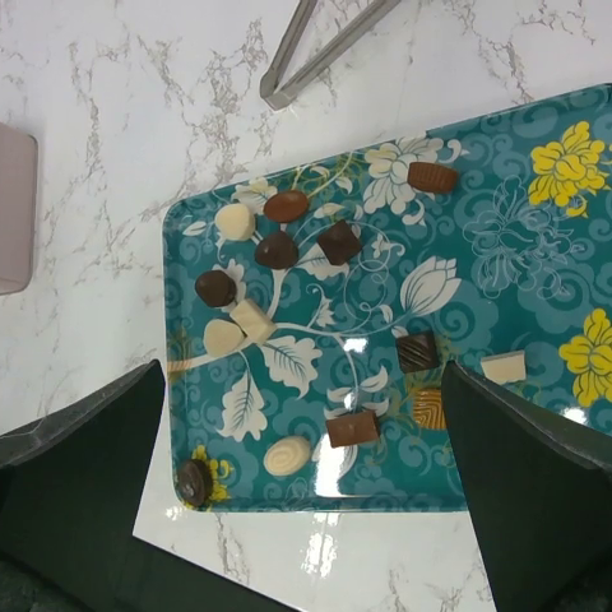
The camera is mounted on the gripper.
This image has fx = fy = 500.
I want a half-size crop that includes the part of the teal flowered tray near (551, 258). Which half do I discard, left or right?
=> left
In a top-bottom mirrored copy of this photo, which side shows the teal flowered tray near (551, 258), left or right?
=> right
